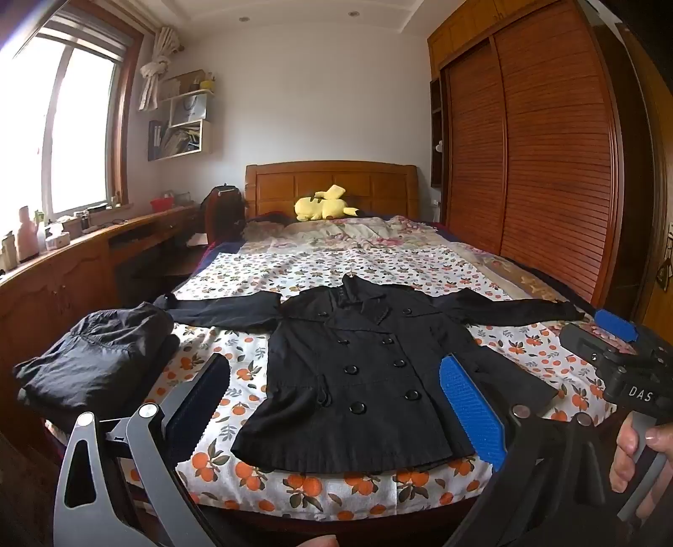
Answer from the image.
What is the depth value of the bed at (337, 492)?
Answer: The bed at (337, 492) sits about 0.244 m away.
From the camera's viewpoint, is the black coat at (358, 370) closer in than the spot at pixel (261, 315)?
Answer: yep
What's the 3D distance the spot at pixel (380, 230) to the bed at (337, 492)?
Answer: That's roughly 1.690 m.
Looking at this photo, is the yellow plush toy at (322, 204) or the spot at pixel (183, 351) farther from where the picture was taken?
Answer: The yellow plush toy at (322, 204) is deeper.
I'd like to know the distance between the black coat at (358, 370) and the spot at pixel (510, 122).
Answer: Estimated: 1.409 m.
